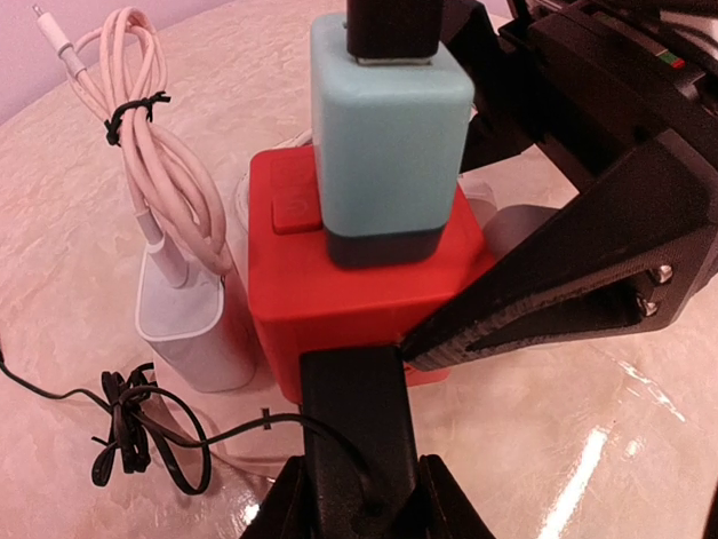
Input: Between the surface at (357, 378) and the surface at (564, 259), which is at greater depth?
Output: My answer is the surface at (357, 378).
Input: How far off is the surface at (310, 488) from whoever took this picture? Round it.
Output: The depth is 3 inches.
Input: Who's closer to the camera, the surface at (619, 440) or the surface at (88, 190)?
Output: Looks like the surface at (619, 440).
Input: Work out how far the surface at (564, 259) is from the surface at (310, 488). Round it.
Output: I get 3 inches.
